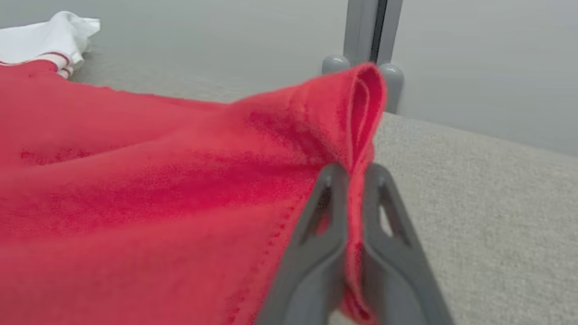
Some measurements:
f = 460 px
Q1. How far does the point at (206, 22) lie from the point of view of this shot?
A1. 61.4 cm

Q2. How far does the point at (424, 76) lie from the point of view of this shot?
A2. 55.1 cm

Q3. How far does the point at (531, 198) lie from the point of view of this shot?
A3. 23.7 cm

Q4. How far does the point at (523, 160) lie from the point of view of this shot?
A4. 26.9 cm

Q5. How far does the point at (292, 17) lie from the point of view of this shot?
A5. 55.9 cm

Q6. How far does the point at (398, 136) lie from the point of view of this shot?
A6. 28.1 cm

